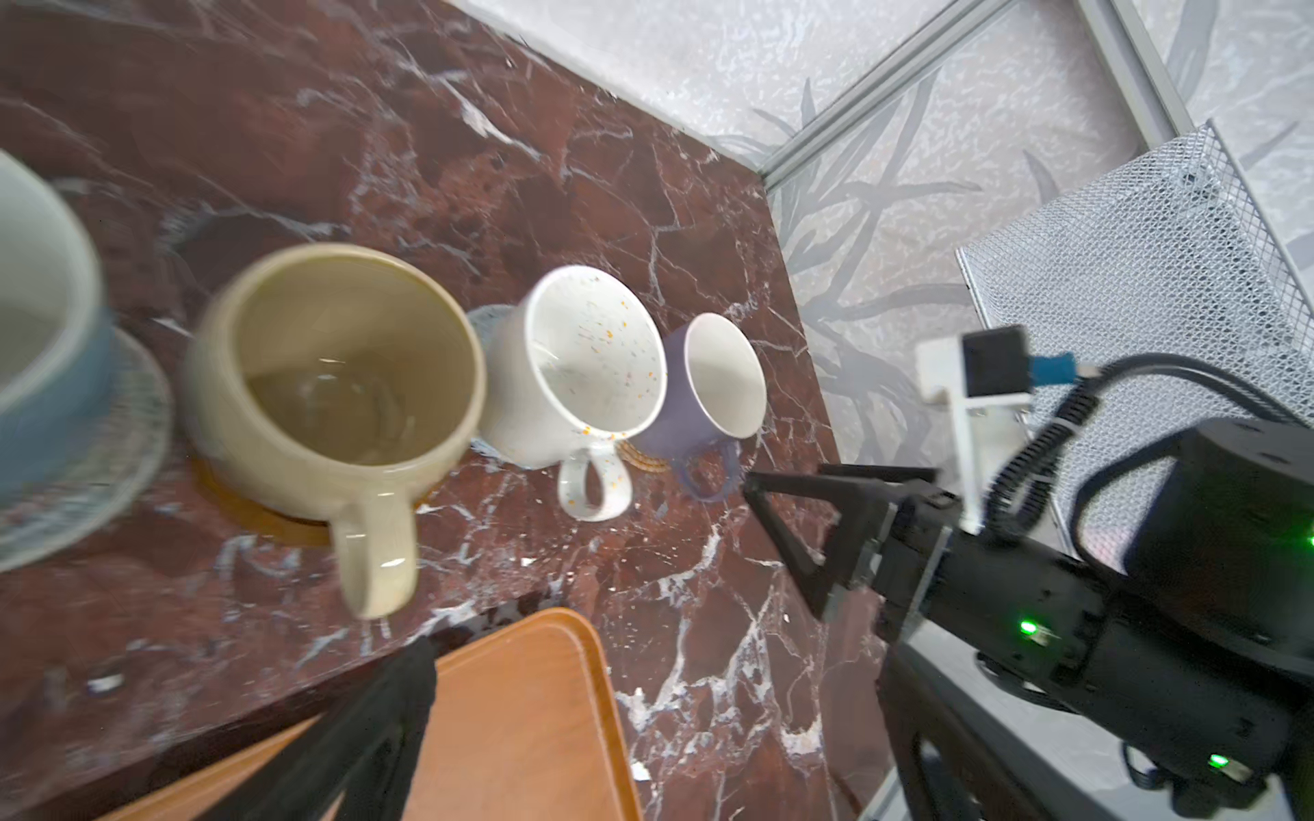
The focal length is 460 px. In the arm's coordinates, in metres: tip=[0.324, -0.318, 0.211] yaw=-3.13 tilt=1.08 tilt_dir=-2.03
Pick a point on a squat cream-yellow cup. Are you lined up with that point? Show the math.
Squat cream-yellow cup: at (335, 378)
Where the gripper would land if it went straight down: (391, 657)
Error right in the image ≈ -0.057 m
Error up in the image ≈ 0.126 m
Image right, in the arm's axes = (cos(yaw), sin(yaw)) = (cos(-3.13), sin(-3.13)) = (-1.000, -0.012)
Image up, in the arm's axes = (-sin(yaw), cos(yaw)) = (0.012, -1.000)
Move = error right · image right + error up · image up = -0.057 · (-1.000, -0.012) + 0.126 · (0.012, -1.000) = (0.059, -0.125) m
Goal = tip + move = (0.324, -0.318) + (0.059, -0.125) = (0.383, -0.443) m
Length of the move = √(0.059² + (-0.125)²) = 0.138 m
Lined up (within 0.02 m)? 0.138 ≥ 0.02, so no
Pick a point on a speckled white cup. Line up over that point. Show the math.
Speckled white cup: at (577, 357)
Where the gripper would land if it went straight down: (391, 657)
Error right in the image ≈ 0.071 m
Error up in the image ≈ 0.173 m
Image right, in the arm's axes = (cos(yaw), sin(yaw)) = (cos(-3.13), sin(-3.13)) = (-1.000, -0.012)
Image up, in the arm's axes = (-sin(yaw), cos(yaw)) = (0.012, -1.000)
Move = error right · image right + error up · image up = 0.071 · (-1.000, -0.012) + 0.173 · (0.012, -1.000) = (-0.069, -0.174) m
Goal = tip + move = (0.324, -0.318) + (-0.069, -0.174) = (0.255, -0.492) m
Length of the move = √((-0.069)² + (-0.174)²) = 0.187 m
Lined up to begin with (within 0.02 m)? 0.187 ≥ 0.02, so no
